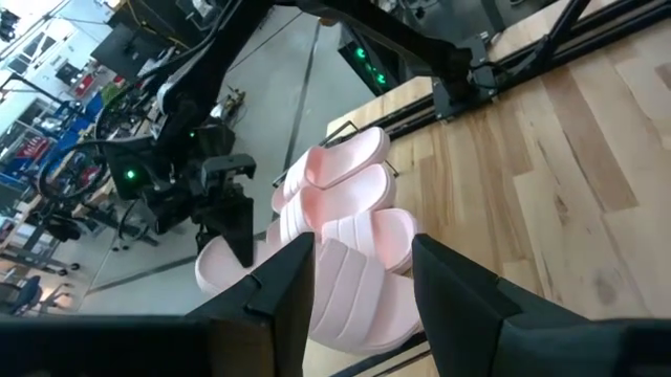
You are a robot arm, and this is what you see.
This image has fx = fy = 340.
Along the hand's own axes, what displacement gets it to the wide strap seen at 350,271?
Right 0.3 centimetres; down 15.3 centimetres; forward 22.0 centimetres.
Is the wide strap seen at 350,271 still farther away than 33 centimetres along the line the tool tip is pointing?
No.
